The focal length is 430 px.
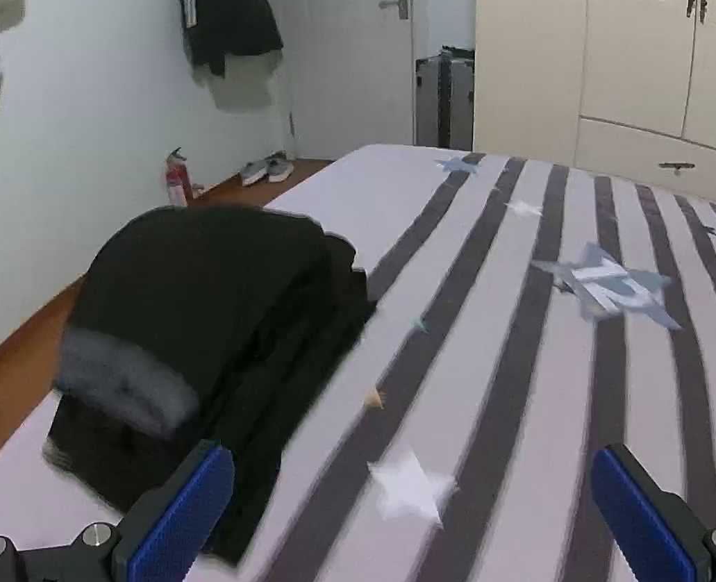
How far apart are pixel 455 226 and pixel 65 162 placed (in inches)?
62.33

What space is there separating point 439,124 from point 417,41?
0.604m

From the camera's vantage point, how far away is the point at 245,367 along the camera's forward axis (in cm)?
34.5

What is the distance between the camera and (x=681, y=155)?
3.799 feet

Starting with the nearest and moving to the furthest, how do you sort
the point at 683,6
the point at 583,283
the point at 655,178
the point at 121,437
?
the point at 121,437
the point at 583,283
the point at 683,6
the point at 655,178

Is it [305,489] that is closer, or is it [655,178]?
[305,489]

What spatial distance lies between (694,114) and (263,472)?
5.335ft

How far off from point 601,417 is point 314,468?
0.270 metres

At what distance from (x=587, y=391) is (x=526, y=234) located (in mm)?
330

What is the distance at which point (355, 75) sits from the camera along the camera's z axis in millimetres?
2126

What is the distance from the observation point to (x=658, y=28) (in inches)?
38.21

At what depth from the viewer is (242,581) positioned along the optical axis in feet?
0.857

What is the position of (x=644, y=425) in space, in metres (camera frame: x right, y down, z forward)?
(0.269, 0.126, 0.327)

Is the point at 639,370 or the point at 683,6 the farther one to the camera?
the point at 683,6

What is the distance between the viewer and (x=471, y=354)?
0.438 m

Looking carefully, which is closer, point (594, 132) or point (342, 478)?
point (342, 478)

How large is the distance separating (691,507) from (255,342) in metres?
0.404

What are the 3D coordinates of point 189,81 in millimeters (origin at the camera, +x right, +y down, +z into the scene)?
(-857, -1036, 1835)

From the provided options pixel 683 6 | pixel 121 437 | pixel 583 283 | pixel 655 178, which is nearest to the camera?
pixel 121 437

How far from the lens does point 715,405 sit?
0.323m

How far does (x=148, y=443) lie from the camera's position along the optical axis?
306mm

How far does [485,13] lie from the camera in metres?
1.237

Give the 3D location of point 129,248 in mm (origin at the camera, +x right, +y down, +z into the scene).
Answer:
(-242, -48, 406)
